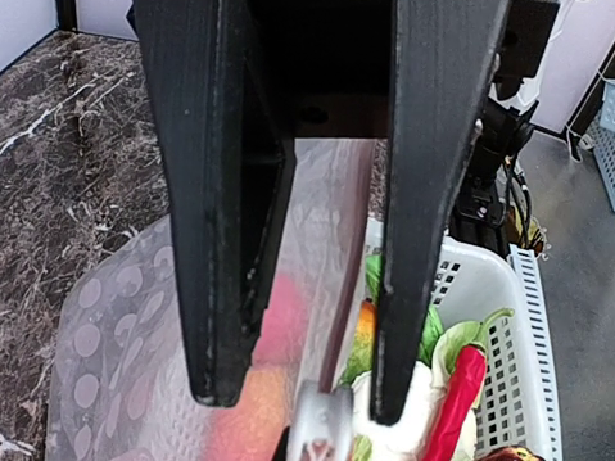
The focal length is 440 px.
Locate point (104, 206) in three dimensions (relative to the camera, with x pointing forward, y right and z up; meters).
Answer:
(0.443, -0.220, 0.025)

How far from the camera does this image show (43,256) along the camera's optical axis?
38.7cm

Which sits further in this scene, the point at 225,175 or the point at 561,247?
the point at 561,247

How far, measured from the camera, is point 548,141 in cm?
72.8

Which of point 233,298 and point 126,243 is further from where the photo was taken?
point 126,243

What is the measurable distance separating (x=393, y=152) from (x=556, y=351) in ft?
1.591

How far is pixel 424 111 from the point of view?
60mm

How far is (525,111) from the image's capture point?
1.507ft

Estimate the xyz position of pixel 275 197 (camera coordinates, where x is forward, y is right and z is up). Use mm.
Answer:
(104, -8, 8)

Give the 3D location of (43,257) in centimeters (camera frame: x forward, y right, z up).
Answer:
(38.6, -26.4, -3.0)

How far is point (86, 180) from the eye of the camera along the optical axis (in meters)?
0.460

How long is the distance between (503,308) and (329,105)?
28.1cm

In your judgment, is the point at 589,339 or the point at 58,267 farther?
the point at 589,339

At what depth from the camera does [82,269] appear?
389 mm

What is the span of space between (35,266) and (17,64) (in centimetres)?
42.2

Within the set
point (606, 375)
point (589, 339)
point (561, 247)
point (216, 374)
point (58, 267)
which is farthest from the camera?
point (561, 247)

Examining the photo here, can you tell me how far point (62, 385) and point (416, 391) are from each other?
272 mm

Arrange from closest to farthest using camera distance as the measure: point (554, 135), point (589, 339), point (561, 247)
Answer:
point (589, 339) < point (561, 247) < point (554, 135)

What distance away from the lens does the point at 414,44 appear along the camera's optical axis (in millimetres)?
60

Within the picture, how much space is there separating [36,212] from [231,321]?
446 millimetres

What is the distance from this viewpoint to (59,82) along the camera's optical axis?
566 millimetres

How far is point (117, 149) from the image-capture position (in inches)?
19.70

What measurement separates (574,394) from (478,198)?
27.9 cm
